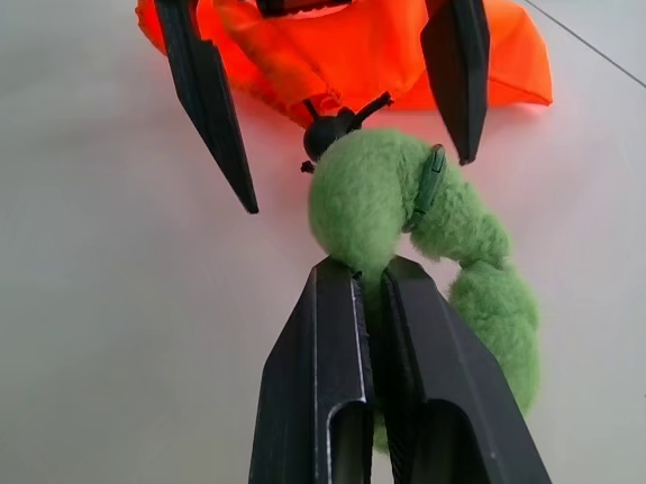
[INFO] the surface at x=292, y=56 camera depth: 18.0 centimeters
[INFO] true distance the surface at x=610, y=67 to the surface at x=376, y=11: 18.8 centimeters
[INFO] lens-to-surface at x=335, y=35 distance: 18.8 centimeters
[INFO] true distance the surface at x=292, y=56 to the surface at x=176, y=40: 5.9 centimeters
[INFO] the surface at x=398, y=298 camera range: 7.4 centimeters
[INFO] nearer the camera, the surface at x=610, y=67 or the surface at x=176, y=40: The surface at x=176, y=40
